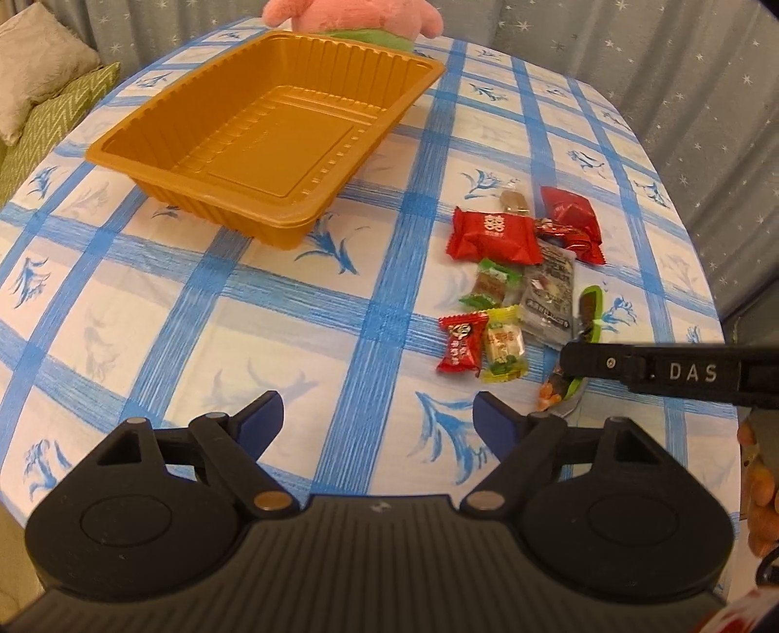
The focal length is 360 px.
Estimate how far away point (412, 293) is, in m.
0.233
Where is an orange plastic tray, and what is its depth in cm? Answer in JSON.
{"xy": [252, 143], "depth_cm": 29.9}
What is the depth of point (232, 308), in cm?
21.2
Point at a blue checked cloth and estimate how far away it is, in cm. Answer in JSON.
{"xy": [134, 306], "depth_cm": 20.3}
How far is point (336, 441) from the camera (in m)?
0.179
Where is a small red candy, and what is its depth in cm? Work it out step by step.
Position in the image: (463, 328)
Edges: (458, 372), (463, 314)
Span in the image = √((463 − 458)² + (372 − 314)²) = 58 px
Physical span ≈ 3.4 cm
Distance from the camera = focal length × physical span ÷ span in the image = 360 × 3.4 ÷ 58 = 21.1 cm
